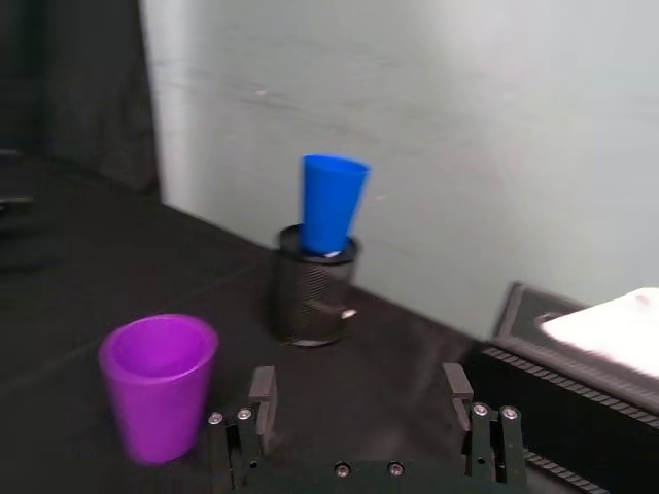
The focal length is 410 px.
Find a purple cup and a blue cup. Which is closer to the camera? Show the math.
Purple cup: pixel (154, 359), depth: about 27.6 cm
Blue cup: pixel (335, 179), depth: about 34.5 cm
Comparison: 27.6 < 34.5
Closer to the camera: purple cup
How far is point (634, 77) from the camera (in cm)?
52.3
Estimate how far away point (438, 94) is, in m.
0.66
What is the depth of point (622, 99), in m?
0.54
